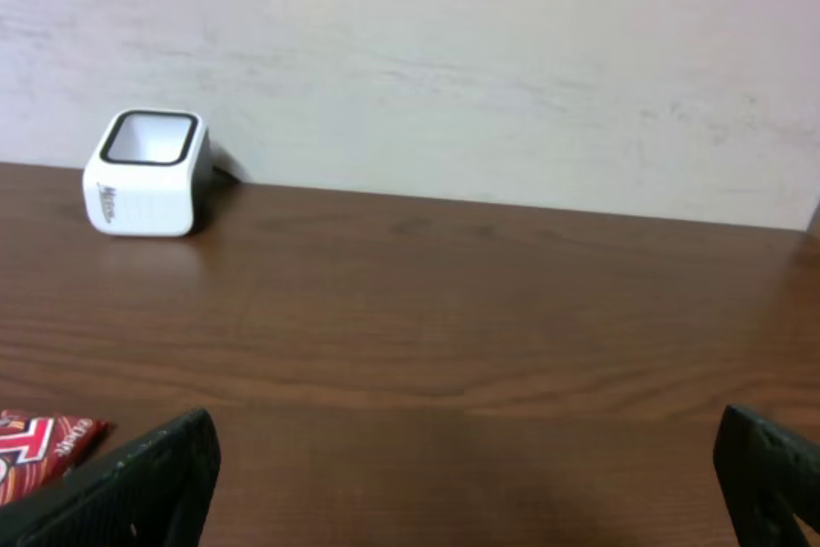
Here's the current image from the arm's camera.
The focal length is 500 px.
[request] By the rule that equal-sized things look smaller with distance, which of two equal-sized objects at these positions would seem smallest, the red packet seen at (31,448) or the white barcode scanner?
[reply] the white barcode scanner
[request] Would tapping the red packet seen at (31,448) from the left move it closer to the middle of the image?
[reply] yes
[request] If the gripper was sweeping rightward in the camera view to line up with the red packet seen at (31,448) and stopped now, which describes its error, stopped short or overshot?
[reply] overshot
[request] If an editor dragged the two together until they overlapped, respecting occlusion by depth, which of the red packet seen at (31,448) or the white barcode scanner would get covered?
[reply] the white barcode scanner
